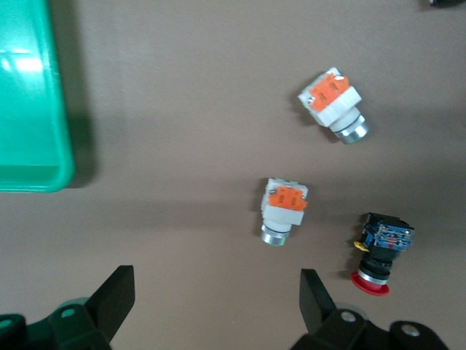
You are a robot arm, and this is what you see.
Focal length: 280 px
remaining gripper advance to the green tray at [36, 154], in cm?
Answer: 12.4 cm
In the gripper frame, where vertically is the green tray compared with the gripper's line of pointing, in cm?
Answer: 7.5 cm up
side-to-side offset of the green tray from fingertips
Measure in cm.
Answer: 19.0 cm left
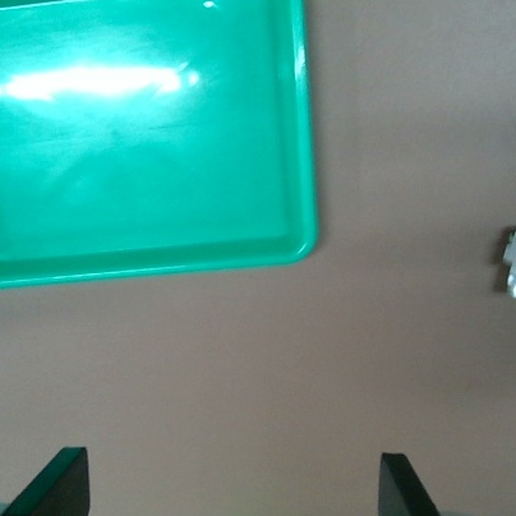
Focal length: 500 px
remaining gripper advance to the green tray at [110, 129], in cm?
Answer: 28.6 cm
In the gripper frame, where vertically is the green tray compared with the gripper's line of pointing, in cm?
Answer: 18.2 cm up
side-to-side offset of the green tray from fingertips
Measure in cm.
Answer: 12.7 cm left
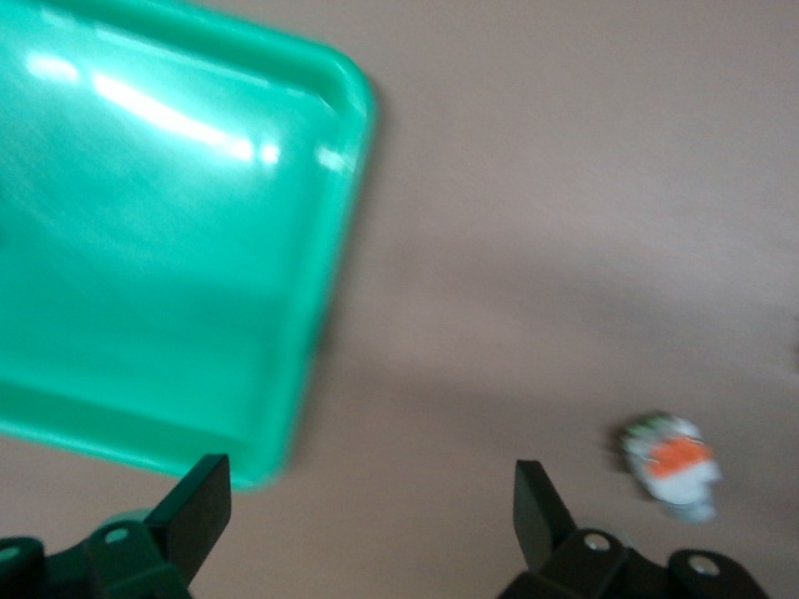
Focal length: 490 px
remaining gripper advance to the green tray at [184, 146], in cm?
Answer: 11.4 cm
In the gripper frame, where vertically is the green tray compared with the gripper's line of pointing, in cm?
Answer: 14.0 cm up
side-to-side offset of the green tray from fingertips
Measure in cm.
Answer: 11.1 cm left
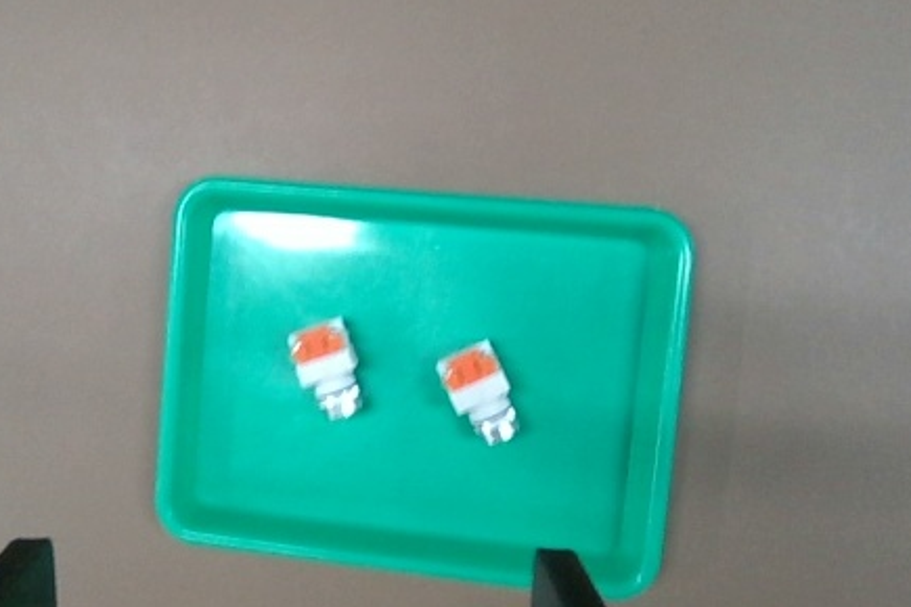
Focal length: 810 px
remaining gripper advance to the green tray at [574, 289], in cm?
Answer: 38.0 cm
In the gripper frame, where vertically is the green tray compared with the gripper's line of pointing, in cm?
Answer: 2.9 cm up
side-to-side offset of the green tray from fingertips
Measure in cm.
Answer: 16.2 cm right
